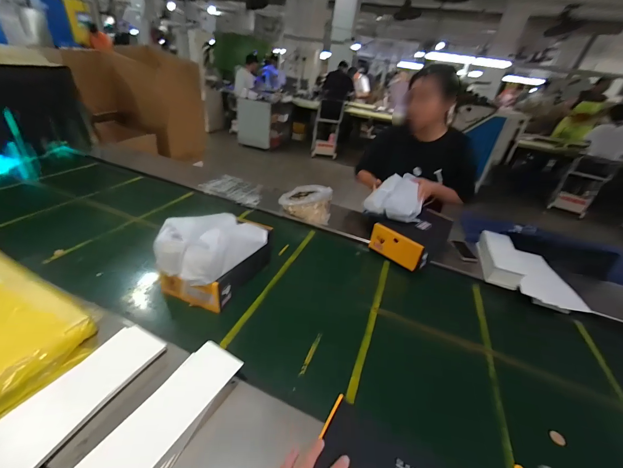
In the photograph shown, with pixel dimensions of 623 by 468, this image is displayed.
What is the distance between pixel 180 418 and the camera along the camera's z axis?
521mm

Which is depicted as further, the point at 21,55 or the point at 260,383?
the point at 21,55

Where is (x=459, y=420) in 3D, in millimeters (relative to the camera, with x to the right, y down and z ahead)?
(286, 359, 531)

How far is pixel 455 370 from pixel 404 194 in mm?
764

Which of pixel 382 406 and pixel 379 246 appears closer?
pixel 382 406

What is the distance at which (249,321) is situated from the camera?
85.7cm

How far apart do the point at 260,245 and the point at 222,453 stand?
539 mm

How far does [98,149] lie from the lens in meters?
2.028

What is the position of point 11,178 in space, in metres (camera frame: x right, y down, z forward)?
(-1.767, -0.325, 1.623)

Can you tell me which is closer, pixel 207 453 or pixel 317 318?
pixel 207 453

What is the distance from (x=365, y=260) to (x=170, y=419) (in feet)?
2.756

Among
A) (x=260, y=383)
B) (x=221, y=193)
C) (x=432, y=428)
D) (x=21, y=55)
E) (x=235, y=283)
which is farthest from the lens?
(x=21, y=55)

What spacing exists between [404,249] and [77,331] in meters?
1.026

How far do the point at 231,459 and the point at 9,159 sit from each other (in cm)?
211.9

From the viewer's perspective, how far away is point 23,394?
0.553 meters

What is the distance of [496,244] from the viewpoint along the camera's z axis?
1.211 m

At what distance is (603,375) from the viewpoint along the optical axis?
82.7 cm

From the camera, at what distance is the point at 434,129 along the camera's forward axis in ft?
3.916

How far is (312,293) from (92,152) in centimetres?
213.4

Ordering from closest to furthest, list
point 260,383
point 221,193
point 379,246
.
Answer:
point 260,383 → point 379,246 → point 221,193

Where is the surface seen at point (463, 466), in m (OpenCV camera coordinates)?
(0.274, 0.418, 0.496)

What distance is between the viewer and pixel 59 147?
5.964 feet

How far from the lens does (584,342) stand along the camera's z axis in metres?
0.924
